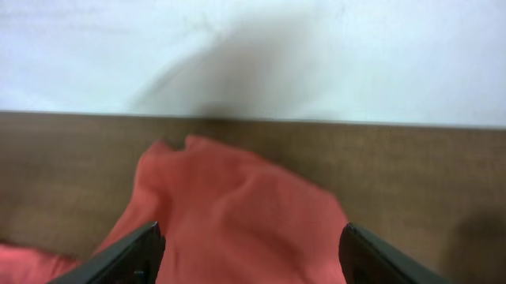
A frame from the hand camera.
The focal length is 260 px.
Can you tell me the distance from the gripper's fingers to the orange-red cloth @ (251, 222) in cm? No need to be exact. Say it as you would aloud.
Nine centimetres.

